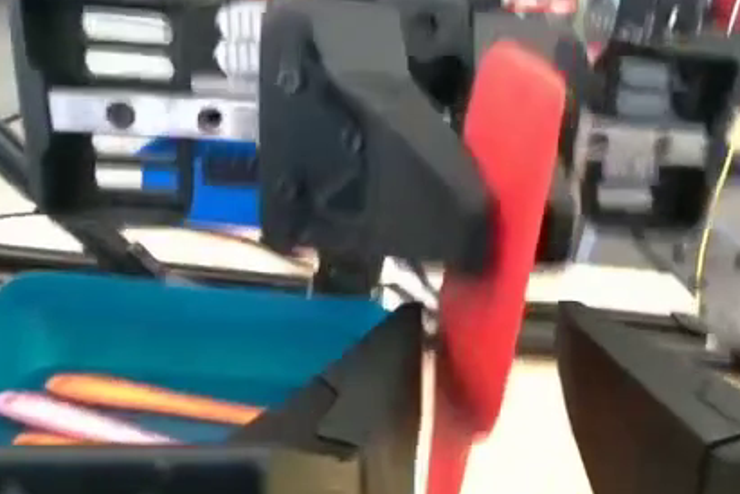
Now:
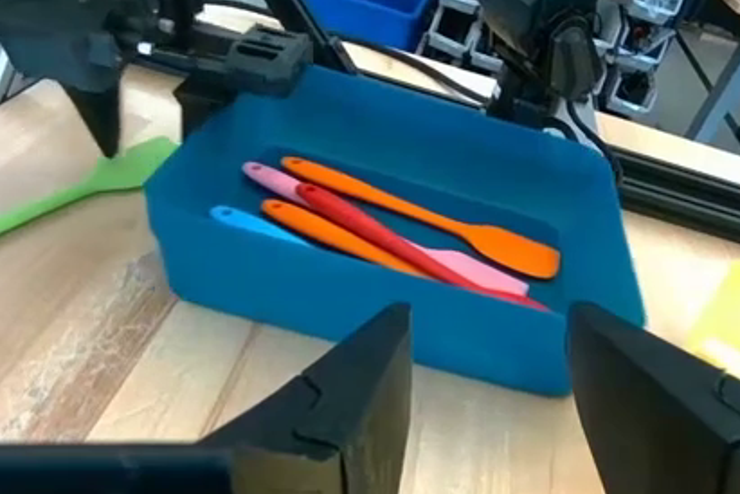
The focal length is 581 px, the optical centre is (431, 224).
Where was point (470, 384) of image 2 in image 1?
out of view
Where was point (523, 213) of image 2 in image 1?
hidden
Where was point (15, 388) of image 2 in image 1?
out of view
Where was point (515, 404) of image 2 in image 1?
out of view
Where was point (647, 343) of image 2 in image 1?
on the gripper
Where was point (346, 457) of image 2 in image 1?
on the gripper
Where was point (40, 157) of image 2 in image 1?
out of view
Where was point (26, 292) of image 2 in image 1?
out of view
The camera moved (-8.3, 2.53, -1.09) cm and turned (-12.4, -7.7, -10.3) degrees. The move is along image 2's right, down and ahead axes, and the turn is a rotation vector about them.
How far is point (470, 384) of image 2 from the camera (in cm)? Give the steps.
Match in image 1: out of view, so can't triangulate
Estimated depth ≈ 31.6 cm
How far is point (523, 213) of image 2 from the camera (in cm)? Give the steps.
Match in image 1: hidden, so can't triangulate
Estimated depth ≈ 44.6 cm
